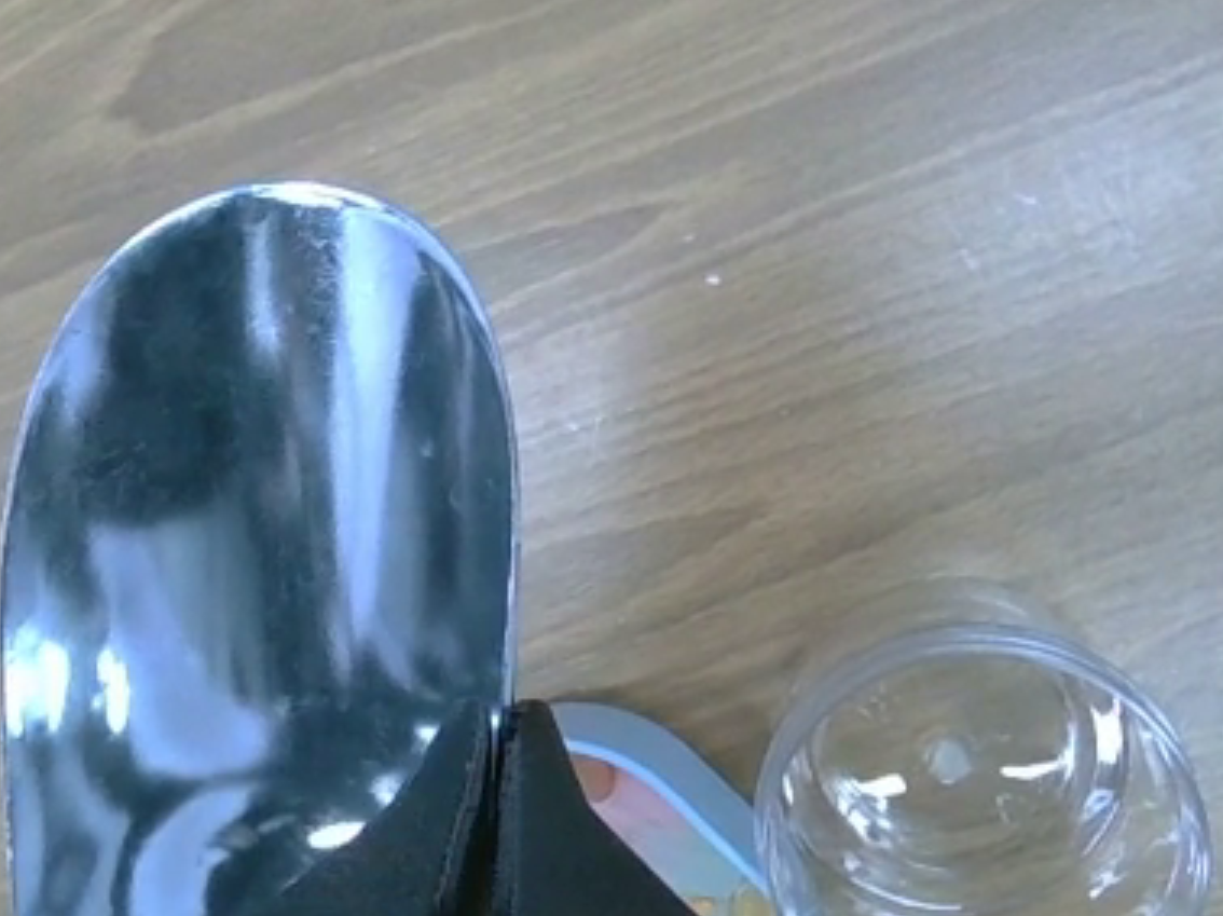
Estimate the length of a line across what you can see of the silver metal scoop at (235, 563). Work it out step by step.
Real size ≈ 5.5 cm
Edges: (1, 563), (516, 563)
Size in pixels = 516 - 1 = 515 px
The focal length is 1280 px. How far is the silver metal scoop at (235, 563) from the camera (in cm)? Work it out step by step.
Distance from the camera = focal length · real size / size in pixels = 1280 · 5.5 / 515 = 13.7 cm
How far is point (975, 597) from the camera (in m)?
0.290
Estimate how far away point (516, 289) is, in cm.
30.2
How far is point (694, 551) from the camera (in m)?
0.303
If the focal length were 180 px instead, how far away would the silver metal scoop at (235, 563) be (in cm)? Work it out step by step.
Distance from the camera = focal length · real size / size in pixels = 180 · 5.5 / 515 = 1.9 cm
